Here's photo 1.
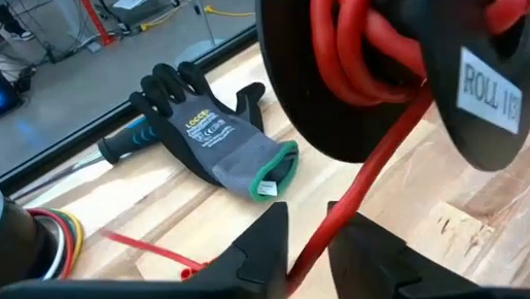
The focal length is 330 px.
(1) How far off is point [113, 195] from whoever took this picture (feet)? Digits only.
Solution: 1.2
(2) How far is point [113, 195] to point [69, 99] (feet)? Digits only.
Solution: 7.6
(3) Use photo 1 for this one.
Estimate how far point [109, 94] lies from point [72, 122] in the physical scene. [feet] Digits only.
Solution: 1.0
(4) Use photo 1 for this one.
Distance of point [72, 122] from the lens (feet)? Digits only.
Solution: 6.8
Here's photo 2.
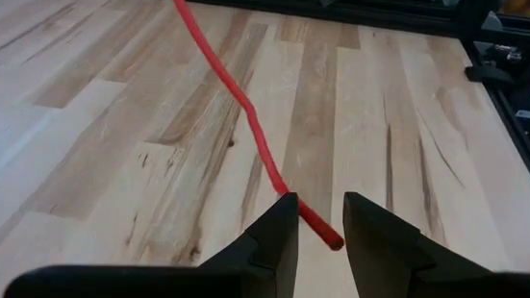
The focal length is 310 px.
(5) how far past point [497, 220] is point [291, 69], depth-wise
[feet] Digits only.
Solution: 0.5
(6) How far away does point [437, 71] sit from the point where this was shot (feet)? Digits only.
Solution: 1.3
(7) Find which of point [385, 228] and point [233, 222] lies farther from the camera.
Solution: point [233, 222]
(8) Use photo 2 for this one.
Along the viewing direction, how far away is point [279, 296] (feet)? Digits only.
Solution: 0.2
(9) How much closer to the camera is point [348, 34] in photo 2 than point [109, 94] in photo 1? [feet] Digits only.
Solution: 5.9
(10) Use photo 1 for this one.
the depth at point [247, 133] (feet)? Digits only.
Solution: 1.2
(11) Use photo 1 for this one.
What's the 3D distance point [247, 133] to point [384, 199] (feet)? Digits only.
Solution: 0.5
